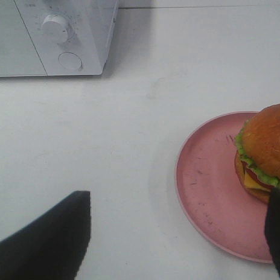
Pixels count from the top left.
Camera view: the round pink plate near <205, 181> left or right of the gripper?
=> right
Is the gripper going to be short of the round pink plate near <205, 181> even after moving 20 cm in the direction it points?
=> yes
